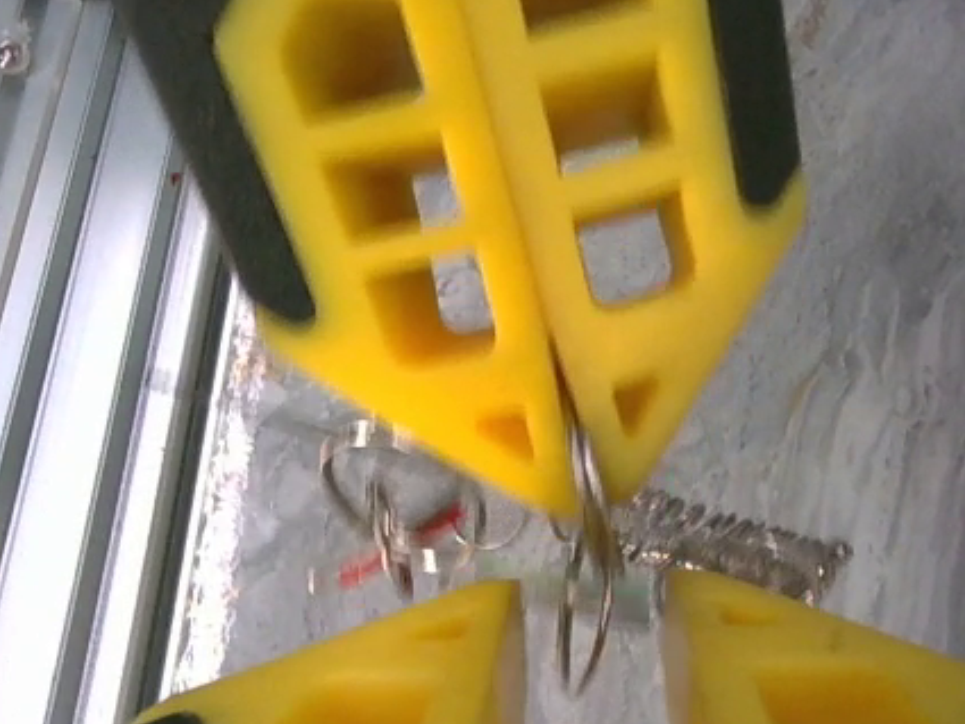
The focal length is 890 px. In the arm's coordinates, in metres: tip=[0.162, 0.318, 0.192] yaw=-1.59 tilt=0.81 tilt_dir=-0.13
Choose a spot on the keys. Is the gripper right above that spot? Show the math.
Keys: at (405, 534)
Going straight down, the gripper lands at: (528, 616)
Error right in the picture ≈ -0.036 m
Error up in the picture ≈ 0.024 m
Picture right, in the arm's axes = (cos(yaw), sin(yaw)) = (cos(-1.59), sin(-1.59)) = (-0.019, -1.000)
Picture up, in the arm's axes = (-sin(yaw), cos(yaw)) = (1.000, -0.019)
Move = error right * picture right + error up * picture up = -0.036 * (-0.019, -1.000) + 0.024 * (1.000, -0.019) = (0.025, 0.036) m
New position = tip + move = (0.162, 0.318) + (0.025, 0.036) = (0.187, 0.354) m
Distance to move = sqrt(0.025^2 + 0.036^2) = 0.044 m
Lined up (within 0.02 m)? 0.044 >= 0.02, so no
